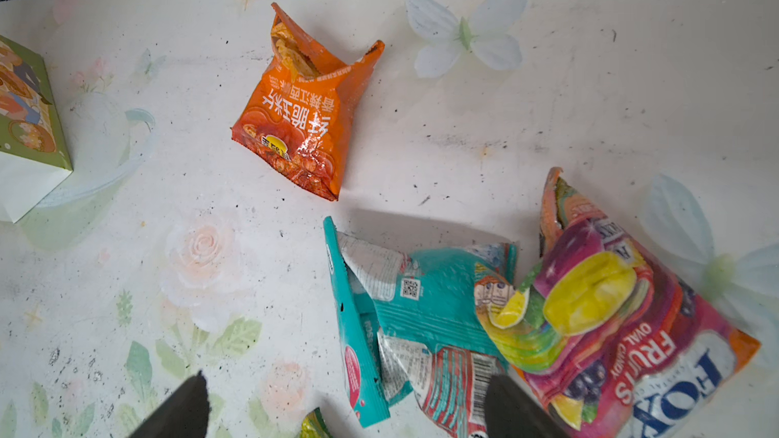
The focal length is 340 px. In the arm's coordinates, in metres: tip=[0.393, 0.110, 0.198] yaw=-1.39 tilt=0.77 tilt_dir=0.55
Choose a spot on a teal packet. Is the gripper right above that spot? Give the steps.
Teal packet: at (418, 299)
Spot straight below the gripper: (410, 337)
Offset right in the picture ≈ 0.005 m
Offset up in the picture ≈ 0.020 m
Picture right, in the arm's axes = (cos(yaw), sin(yaw)) = (cos(-1.39), sin(-1.39)) = (0.180, -0.984)
Picture up, in the arm's axes = (-sin(yaw), cos(yaw)) = (0.984, 0.180)
Move = offset right × picture right + offset up × picture up = 0.005 × (0.180, -0.984) + 0.020 × (0.984, 0.180) = (0.021, -0.001) m
New position = tip + move = (0.393, 0.110) + (0.021, -0.001) = (0.414, 0.109) m
Length of the move = √(0.021² + (-0.001)²) = 0.021 m
Lined up (within 0.02 m)? 0.021 ≥ 0.02, so no
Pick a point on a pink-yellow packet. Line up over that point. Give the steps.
Pink-yellow packet: at (619, 326)
Spot straight below the gripper: (410, 337)
Offset right in the picture ≈ 0.109 m
Offset up in the picture ≈ 0.008 m
Picture right, in the arm's axes = (cos(yaw), sin(yaw)) = (cos(-1.39), sin(-1.39)) = (0.180, -0.984)
Picture up, in the arm's axes = (-sin(yaw), cos(yaw)) = (0.984, 0.180)
Move = offset right × picture right + offset up × picture up = 0.109 × (0.180, -0.984) + 0.008 × (0.984, 0.180) = (0.027, -0.106) m
New position = tip + move = (0.393, 0.110) + (0.027, -0.106) = (0.420, 0.004) m
Length of the move = √(0.027² + (-0.106)²) = 0.109 m
Lined up to begin with (within 0.02 m)? 0.109 ≥ 0.02, so no
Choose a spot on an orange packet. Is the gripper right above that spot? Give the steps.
Orange packet: at (305, 118)
Spot straight below the gripper: (410, 337)
Offset right in the picture ≈ -0.078 m
Offset up in the picture ≈ 0.152 m
Picture right, in the arm's axes = (cos(yaw), sin(yaw)) = (cos(-1.39), sin(-1.39)) = (0.180, -0.984)
Picture up, in the arm's axes = (-sin(yaw), cos(yaw)) = (0.984, 0.180)
Move = offset right × picture right + offset up × picture up = -0.078 × (0.180, -0.984) + 0.152 × (0.984, 0.180) = (0.136, 0.104) m
New position = tip + move = (0.393, 0.110) + (0.136, 0.104) = (0.529, 0.214) m
Length of the move = √(0.136² + 0.104²) = 0.171 m
Lined up (within 0.02 m)? 0.171 ≥ 0.02, so no
